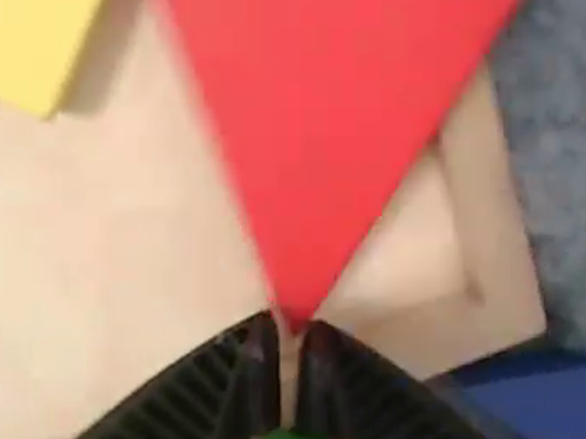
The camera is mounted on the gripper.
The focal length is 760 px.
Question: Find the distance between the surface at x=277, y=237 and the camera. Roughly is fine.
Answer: 5 inches

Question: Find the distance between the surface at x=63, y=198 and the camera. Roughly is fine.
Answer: 5 inches

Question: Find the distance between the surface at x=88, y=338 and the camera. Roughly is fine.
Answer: 5 inches

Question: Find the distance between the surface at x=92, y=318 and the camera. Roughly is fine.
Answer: 5 inches

